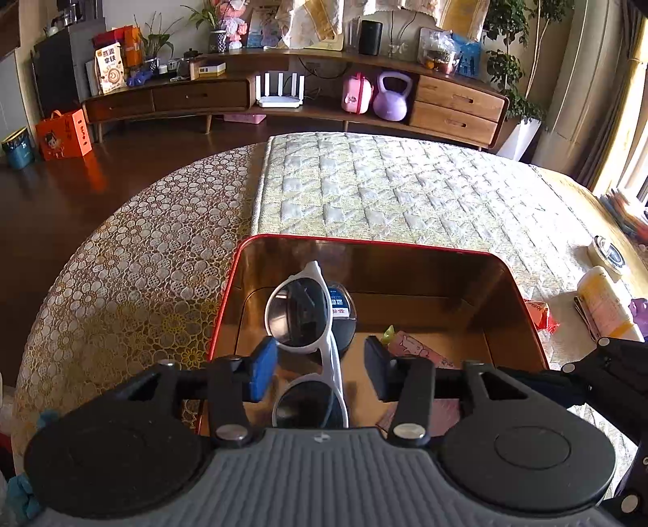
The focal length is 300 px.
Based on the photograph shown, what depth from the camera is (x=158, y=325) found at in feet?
0.681

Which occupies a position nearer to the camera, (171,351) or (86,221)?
(171,351)

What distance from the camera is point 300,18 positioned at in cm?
118.2

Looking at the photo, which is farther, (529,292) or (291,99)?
(291,99)

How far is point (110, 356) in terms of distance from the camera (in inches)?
7.22

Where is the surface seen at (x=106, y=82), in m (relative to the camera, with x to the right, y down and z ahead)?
(-1.314, -1.152, 1.237)

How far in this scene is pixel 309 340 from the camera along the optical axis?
151mm

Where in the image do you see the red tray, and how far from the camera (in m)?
(523, 308), 0.162 m

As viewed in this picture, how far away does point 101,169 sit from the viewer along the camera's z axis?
1.279m

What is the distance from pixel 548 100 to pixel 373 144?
69.84 inches

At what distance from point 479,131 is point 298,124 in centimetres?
102.0

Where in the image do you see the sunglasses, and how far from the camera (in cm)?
(308, 324), 15.4 cm

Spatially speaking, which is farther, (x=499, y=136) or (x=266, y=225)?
(x=499, y=136)

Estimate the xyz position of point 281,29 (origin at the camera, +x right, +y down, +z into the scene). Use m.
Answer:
(-0.209, -1.280, 1.233)

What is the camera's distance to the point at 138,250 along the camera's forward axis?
10.16 inches

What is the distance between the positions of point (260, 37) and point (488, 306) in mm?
1801

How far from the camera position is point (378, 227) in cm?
29.8

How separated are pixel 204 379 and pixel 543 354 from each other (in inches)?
6.93

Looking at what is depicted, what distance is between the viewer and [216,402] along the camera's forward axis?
0.070 m
